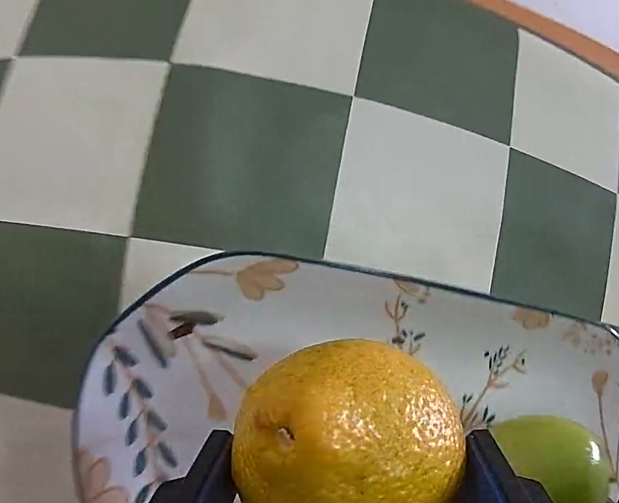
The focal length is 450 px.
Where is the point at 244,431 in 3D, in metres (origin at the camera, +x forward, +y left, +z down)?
(0.098, 0.016, 0.042)

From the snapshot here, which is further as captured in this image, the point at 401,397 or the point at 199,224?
the point at 199,224

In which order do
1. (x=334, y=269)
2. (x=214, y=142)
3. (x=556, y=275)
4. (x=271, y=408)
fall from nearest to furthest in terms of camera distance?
(x=271, y=408)
(x=334, y=269)
(x=214, y=142)
(x=556, y=275)

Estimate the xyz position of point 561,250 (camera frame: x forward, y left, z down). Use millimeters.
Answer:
(203, -128, -4)

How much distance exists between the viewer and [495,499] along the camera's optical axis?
0.08 m

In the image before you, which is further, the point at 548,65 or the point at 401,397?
the point at 548,65

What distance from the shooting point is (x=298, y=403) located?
93mm

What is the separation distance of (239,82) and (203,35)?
0.03 m

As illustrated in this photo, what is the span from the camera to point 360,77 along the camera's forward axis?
0.19 metres

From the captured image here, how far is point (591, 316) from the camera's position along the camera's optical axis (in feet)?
0.68

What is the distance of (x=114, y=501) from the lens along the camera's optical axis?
0.14m

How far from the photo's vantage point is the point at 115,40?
0.553 ft

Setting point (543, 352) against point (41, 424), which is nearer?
point (41, 424)

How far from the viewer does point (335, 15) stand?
0.18 meters

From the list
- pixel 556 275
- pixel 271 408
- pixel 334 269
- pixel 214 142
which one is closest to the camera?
pixel 271 408

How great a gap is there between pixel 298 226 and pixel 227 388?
70 mm

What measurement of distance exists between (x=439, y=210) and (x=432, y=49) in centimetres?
7.9

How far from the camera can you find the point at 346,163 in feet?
0.60

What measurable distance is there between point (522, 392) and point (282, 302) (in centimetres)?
12.4

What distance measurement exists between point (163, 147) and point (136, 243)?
40 mm

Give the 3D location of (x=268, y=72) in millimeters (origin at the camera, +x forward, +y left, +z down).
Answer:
(179, 18, -77)

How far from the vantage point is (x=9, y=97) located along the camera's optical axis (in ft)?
0.53

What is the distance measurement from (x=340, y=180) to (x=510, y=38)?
126 mm
